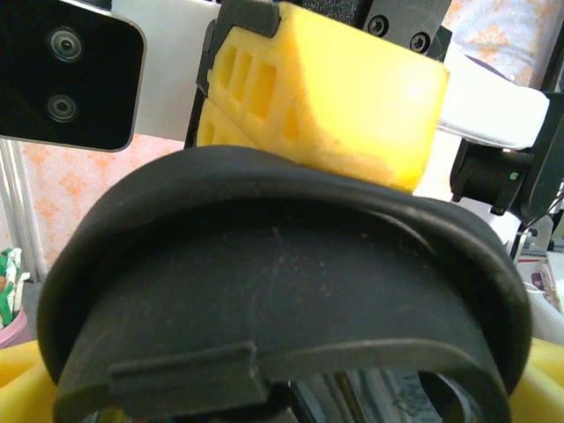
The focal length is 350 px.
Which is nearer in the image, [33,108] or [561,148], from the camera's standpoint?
[33,108]

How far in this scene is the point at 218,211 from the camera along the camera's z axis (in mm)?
50

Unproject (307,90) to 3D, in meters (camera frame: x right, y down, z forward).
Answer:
(0.005, -0.019, 0.054)

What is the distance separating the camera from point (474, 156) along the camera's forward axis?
0.393 metres

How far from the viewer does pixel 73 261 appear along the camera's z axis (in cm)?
5.1

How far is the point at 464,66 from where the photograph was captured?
25.4cm

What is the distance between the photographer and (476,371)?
0.152 feet

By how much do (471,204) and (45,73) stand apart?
16.14 inches

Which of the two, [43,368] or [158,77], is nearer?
[43,368]

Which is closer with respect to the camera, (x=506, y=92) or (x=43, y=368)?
(x=43, y=368)

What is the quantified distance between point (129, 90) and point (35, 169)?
78.4 cm

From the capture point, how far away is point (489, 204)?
377 millimetres

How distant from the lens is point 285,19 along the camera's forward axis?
60mm

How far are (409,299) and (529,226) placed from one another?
41.6 cm

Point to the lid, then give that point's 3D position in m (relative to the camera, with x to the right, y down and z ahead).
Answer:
[282, 291], at (0.001, 0.010, 0.043)

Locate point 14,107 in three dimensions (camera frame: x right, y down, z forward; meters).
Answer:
(-0.077, -0.031, 0.100)

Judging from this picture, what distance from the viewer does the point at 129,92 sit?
11.2 centimetres

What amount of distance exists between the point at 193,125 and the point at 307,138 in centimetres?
7.5
